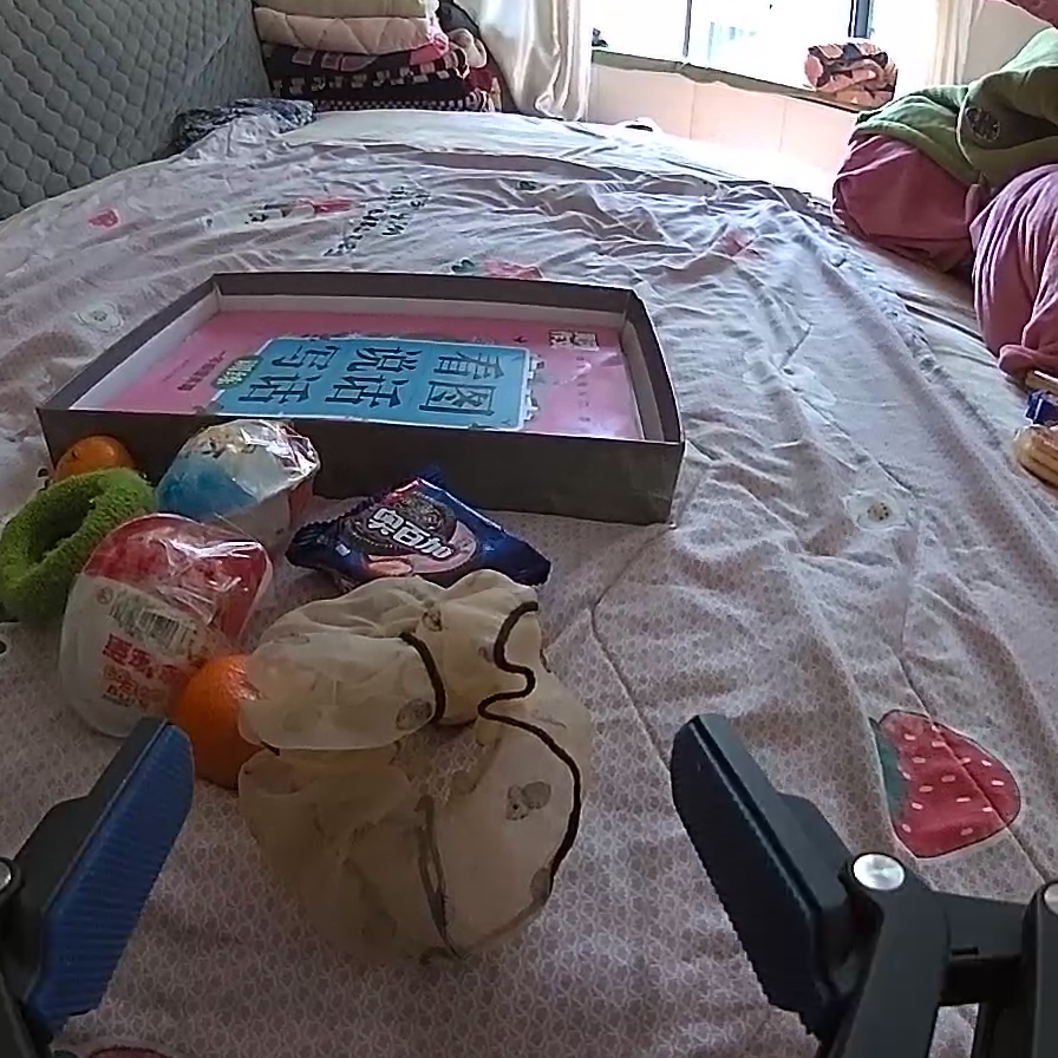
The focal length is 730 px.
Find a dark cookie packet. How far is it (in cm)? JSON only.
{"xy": [416, 539], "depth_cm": 24.9}
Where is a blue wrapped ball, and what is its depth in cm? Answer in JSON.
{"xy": [239, 468], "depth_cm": 24.4}
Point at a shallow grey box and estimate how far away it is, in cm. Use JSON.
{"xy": [664, 462], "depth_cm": 28.5}
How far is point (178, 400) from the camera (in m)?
0.384
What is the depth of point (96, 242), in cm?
62.9
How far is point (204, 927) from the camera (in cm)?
15.8
